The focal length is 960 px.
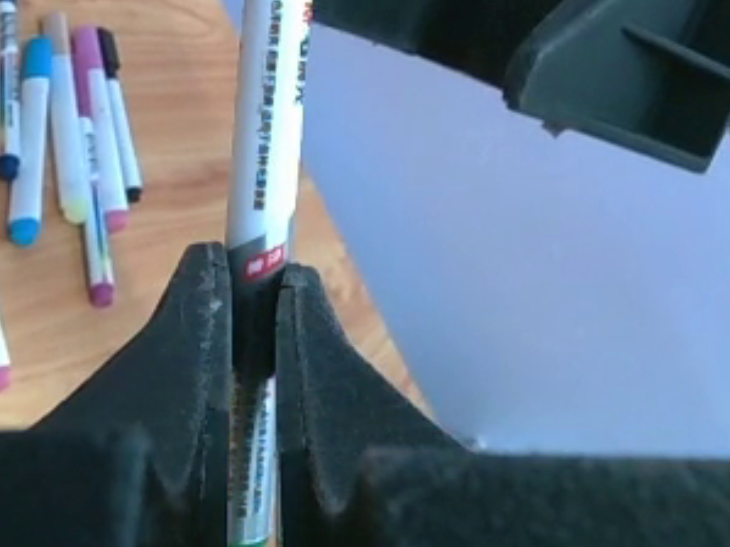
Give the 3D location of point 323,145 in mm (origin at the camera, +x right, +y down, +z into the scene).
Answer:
(-34, -104, 770)

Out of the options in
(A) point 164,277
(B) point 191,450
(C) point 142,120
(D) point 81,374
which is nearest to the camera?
(B) point 191,450

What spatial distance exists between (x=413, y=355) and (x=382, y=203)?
12.4cm

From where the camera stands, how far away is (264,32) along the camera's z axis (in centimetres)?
13.4

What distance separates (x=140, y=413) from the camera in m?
0.087

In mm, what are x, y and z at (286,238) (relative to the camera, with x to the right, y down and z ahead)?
(-12, -5, 143)

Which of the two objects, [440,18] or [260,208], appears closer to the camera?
[260,208]

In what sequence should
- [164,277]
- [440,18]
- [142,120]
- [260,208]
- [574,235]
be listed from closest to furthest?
[260,208], [440,18], [164,277], [142,120], [574,235]

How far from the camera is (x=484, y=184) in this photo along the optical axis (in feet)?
2.442

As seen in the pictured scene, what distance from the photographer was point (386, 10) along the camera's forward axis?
23.7 centimetres

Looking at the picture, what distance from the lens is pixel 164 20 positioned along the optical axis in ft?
1.973

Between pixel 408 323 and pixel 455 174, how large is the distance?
12.6 centimetres

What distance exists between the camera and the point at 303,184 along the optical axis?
0.701m

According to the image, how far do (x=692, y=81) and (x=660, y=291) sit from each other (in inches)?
20.55

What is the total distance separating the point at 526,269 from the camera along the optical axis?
0.751m

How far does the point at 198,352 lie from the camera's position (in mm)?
103

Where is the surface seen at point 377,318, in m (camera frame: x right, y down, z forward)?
(0.007, 0.032, 0.715)

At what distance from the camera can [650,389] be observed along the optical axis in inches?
29.32

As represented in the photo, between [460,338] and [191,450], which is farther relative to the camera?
[460,338]

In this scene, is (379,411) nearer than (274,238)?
Yes

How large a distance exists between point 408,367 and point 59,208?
0.423 m

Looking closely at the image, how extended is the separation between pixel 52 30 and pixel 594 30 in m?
0.345

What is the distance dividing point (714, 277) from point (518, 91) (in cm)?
58.0
